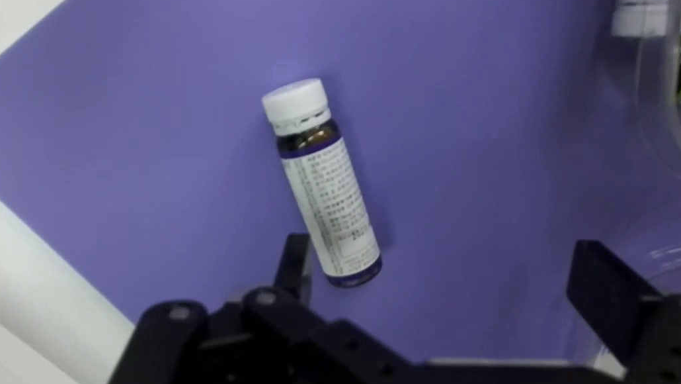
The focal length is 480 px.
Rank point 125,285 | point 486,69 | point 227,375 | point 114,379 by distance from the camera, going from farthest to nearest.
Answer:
point 125,285
point 486,69
point 227,375
point 114,379

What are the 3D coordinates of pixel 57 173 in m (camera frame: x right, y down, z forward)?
(-0.108, -0.007, 0.189)

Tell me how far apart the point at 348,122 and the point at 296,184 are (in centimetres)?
3.2

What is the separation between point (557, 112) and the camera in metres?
0.19

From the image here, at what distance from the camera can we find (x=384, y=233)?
0.673ft

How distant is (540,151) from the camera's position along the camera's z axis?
0.20 m

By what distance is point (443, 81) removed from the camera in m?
0.18

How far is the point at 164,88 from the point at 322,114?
0.06 metres

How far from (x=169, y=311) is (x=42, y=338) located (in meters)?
0.15

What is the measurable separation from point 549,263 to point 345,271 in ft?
0.31

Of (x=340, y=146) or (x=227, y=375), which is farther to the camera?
(x=340, y=146)

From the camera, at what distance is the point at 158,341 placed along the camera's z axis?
0.10 meters

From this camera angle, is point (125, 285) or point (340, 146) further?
point (125, 285)

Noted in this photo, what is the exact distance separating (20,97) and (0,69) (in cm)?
1.1

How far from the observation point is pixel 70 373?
224 mm

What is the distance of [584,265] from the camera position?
150mm

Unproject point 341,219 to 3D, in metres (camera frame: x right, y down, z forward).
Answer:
(0.000, 0.010, 0.181)

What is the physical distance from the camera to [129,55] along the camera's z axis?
0.572 feet

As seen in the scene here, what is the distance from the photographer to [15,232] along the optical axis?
19.9 centimetres

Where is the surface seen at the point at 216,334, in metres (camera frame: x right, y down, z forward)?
(-0.028, 0.032, 0.111)

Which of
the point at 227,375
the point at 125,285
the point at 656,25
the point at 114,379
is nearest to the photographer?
the point at 114,379

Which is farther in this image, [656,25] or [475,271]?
[475,271]

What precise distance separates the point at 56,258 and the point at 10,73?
0.246 feet
